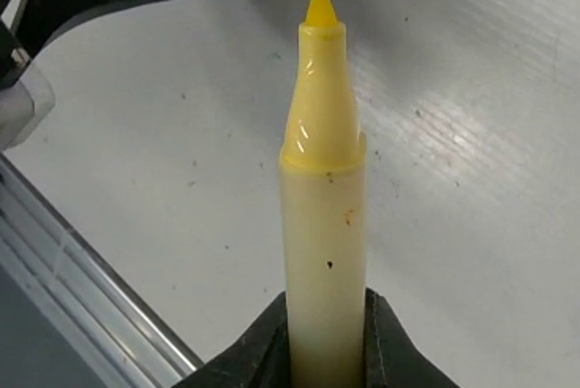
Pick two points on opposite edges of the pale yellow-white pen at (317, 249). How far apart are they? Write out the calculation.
True size ≈ 1.5 cm
Endpoints: (285, 249), (365, 249)
Apparent size = 365 - 285 = 80 px
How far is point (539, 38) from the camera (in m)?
0.269
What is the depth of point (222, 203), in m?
0.393
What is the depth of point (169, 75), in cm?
39.5
